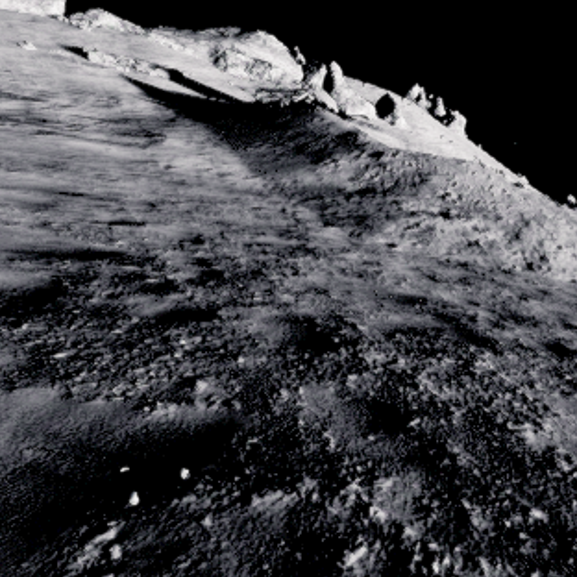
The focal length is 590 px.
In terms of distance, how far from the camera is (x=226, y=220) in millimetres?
11111

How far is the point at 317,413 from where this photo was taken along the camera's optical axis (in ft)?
11.1

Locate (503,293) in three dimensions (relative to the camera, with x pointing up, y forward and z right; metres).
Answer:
(0.00, 10.53, 3.83)

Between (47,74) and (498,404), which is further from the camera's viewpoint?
(47,74)

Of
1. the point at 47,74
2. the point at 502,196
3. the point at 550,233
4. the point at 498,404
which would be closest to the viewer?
the point at 498,404

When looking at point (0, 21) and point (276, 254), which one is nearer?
point (276, 254)

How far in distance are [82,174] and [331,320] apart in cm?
824

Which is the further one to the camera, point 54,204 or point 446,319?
point 54,204

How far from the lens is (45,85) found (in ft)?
87.6

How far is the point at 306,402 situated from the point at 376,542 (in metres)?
1.24

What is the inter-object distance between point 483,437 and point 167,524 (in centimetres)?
187

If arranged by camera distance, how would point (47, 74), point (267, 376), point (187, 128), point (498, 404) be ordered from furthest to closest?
point (47, 74), point (187, 128), point (498, 404), point (267, 376)

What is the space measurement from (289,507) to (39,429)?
1.13 m

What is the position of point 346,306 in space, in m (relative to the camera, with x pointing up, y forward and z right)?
(-0.13, 6.43, 0.63)

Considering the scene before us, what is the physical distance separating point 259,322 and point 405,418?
184 centimetres

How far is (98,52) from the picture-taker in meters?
35.0

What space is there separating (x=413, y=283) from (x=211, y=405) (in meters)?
6.45

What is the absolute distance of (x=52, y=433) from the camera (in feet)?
8.98

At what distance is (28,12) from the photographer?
43438 millimetres

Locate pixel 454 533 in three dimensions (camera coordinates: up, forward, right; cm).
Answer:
(-89, 244, 63)

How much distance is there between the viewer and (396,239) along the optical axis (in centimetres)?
1353

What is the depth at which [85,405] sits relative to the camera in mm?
3042

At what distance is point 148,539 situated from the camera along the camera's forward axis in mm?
2153
